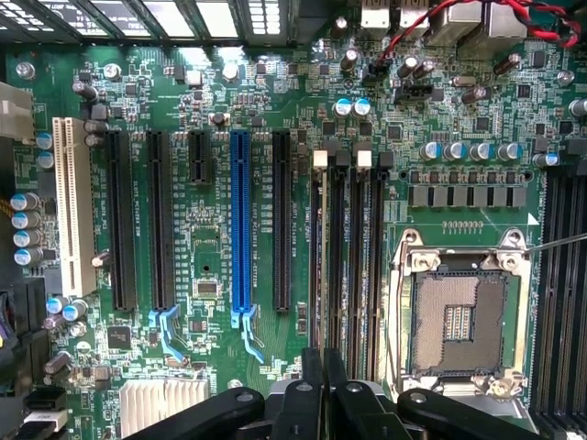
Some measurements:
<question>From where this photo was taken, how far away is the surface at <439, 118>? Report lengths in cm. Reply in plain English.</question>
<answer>The depth is 18.6 cm.</answer>
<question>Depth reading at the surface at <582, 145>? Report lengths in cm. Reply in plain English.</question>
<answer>The camera is 18.2 cm from the surface at <582, 145>.</answer>
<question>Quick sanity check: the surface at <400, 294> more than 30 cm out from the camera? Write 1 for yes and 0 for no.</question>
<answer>0</answer>
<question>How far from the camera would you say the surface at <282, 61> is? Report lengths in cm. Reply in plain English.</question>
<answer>The depth is 18.1 cm.</answer>
